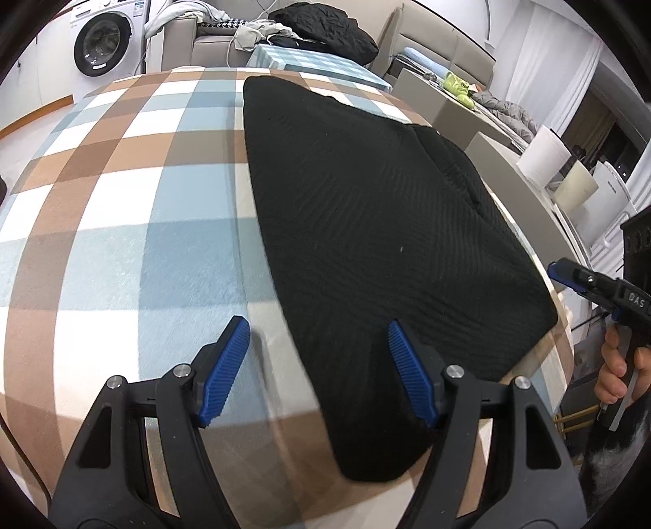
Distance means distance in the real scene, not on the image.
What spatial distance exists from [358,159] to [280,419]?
0.660 ft

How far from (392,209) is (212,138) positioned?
184 millimetres

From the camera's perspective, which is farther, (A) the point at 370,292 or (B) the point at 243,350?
(A) the point at 370,292

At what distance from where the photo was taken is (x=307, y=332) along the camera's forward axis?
131mm

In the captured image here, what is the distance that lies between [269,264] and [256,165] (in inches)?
3.36

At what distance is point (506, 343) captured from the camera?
0.143 metres

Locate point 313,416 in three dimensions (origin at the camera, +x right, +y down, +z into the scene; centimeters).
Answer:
(-0.2, 8.3, 11.1)

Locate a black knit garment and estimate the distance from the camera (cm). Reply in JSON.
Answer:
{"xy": [366, 243], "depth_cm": 16.0}

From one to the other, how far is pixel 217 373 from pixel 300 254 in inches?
3.46

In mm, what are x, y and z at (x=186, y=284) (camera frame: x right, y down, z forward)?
(-76, 16, 132)

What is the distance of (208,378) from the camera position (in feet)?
0.240

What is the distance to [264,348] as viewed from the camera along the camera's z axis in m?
0.126

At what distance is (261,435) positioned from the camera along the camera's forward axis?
99mm

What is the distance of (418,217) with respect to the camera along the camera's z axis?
18.2 centimetres

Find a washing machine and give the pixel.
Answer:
(101, 41)

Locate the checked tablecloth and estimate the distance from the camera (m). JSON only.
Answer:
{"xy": [121, 243], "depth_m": 0.130}

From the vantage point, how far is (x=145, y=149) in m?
0.184

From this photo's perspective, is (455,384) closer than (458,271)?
Yes

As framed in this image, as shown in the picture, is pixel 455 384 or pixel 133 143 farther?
pixel 133 143

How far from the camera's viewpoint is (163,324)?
114 mm
